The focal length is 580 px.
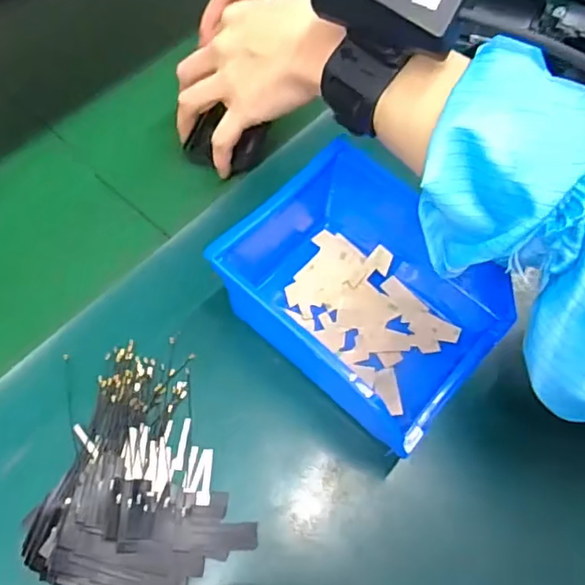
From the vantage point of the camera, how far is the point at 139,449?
0.309 meters

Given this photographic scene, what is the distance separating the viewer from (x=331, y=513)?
319mm

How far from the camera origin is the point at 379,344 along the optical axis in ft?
1.126

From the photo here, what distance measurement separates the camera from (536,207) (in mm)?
218

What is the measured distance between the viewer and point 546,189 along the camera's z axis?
21.6 cm

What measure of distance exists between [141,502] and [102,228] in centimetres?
19.0

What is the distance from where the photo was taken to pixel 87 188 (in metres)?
0.405

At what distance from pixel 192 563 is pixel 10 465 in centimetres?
11.1

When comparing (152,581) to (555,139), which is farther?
(152,581)

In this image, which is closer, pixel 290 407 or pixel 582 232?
pixel 582 232

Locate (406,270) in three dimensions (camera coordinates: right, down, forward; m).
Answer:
(0.072, -0.014, 0.362)

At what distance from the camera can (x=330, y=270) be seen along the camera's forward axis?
14.29 inches

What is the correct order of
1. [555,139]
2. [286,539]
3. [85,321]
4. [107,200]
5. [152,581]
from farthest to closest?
[107,200], [85,321], [286,539], [152,581], [555,139]

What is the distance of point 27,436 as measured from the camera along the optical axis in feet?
1.028

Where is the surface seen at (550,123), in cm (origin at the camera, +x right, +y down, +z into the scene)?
(9.7, -6.3, 21.7)

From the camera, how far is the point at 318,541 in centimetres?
31.5

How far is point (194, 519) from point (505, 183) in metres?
0.222

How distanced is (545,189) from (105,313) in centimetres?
25.0

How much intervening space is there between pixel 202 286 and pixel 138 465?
109 mm

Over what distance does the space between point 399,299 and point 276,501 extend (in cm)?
14.1

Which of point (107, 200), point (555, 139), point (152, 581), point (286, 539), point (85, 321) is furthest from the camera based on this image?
point (107, 200)

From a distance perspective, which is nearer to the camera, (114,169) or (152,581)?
(152,581)

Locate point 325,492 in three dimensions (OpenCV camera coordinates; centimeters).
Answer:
(1.8, 11.2, 32.2)
